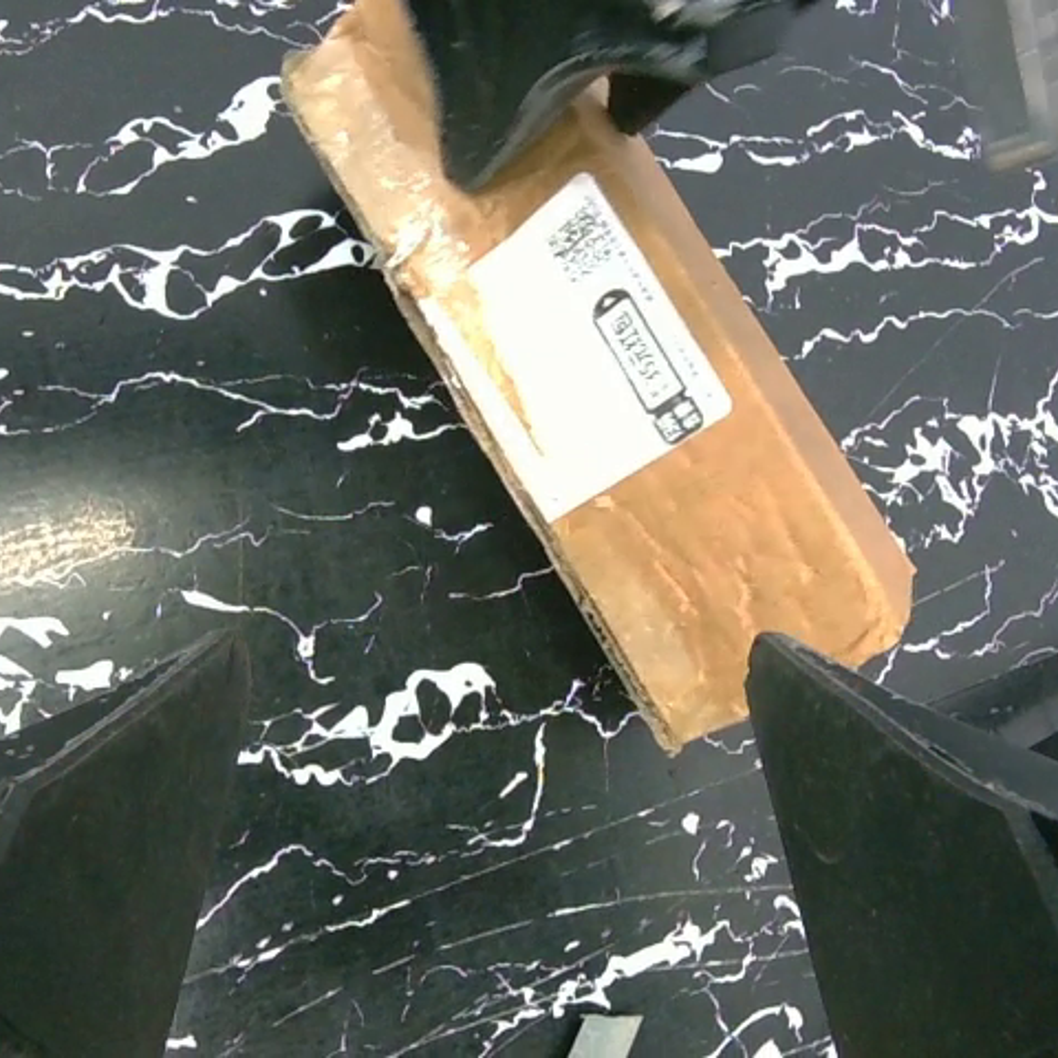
Question: If the white label at (611, 375) and the small QR code at (580, 243) were each packed in a box cut exactly to size, which box would the small QR code at (580, 243) go into, the bigger box or the smaller box?
Answer: the smaller box

Question: Shooting from very close at one fixed distance, which of the small QR code at (580, 243) or the white label at (611, 375) would need more photos stitched together to cover all of it?
Answer: the white label

